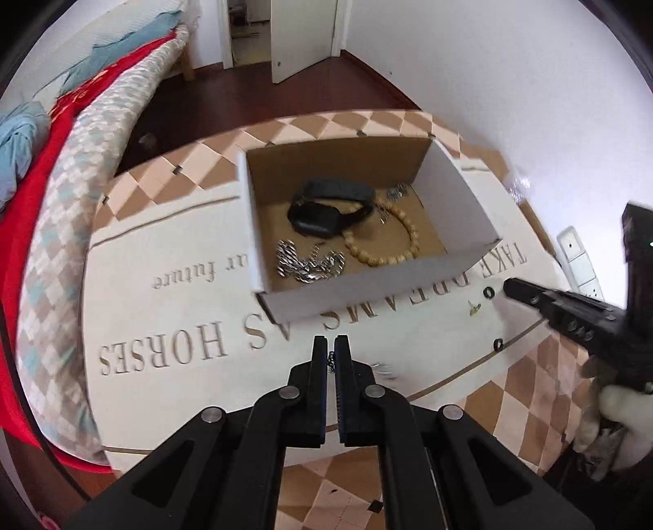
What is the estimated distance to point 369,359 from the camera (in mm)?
185

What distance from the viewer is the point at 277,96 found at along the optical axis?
1.092 metres

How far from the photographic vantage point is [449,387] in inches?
7.02

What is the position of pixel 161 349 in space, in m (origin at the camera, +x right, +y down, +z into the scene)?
(-0.140, 0.061, 0.170)

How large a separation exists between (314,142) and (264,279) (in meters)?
0.118

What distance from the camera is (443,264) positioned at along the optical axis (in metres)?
0.166

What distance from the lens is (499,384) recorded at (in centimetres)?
18.1

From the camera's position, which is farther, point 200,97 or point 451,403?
point 200,97

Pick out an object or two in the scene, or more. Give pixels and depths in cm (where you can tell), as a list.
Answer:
- open cardboard box [469, 191]: 17.7 cm
- gold earring [474, 308]: 20.9 cm
- cream cloth [163, 326]: 17.8 cm
- wall socket [579, 261]
- wooden bead bracelet [391, 244]
- black watch band [326, 208]

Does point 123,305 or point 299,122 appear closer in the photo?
point 123,305

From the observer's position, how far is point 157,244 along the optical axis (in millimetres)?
207

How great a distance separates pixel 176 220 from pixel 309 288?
7.10 inches

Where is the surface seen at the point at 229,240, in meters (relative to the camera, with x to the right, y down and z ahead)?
(-0.090, -0.033, 0.215)

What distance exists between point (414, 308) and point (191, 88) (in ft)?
6.341

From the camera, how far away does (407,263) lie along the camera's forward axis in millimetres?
144

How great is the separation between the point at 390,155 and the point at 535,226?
0.776 meters

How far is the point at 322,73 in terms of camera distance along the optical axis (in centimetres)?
127.4

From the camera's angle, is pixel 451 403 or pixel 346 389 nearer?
pixel 346 389
